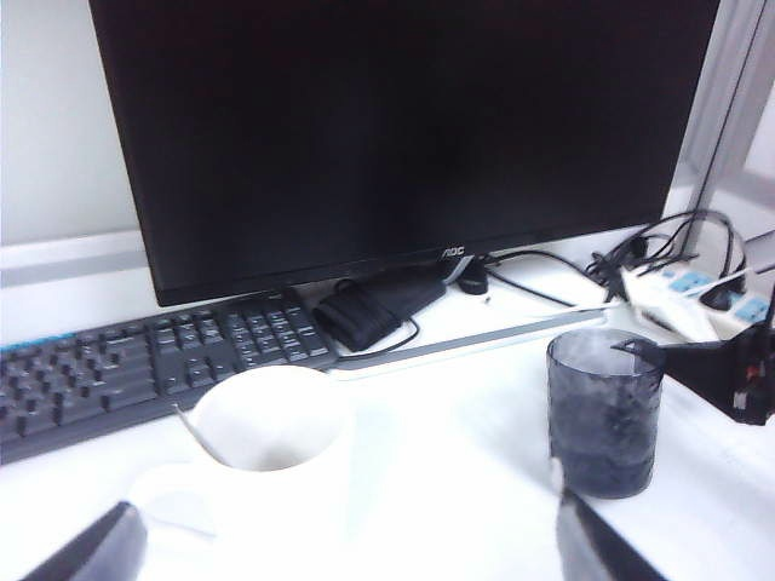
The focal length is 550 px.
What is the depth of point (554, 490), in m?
0.41
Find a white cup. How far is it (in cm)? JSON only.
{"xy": [279, 423], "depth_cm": 34.3}
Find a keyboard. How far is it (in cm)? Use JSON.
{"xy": [74, 387], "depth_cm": 44.8}
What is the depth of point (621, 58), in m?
0.51
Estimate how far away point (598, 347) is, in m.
0.40
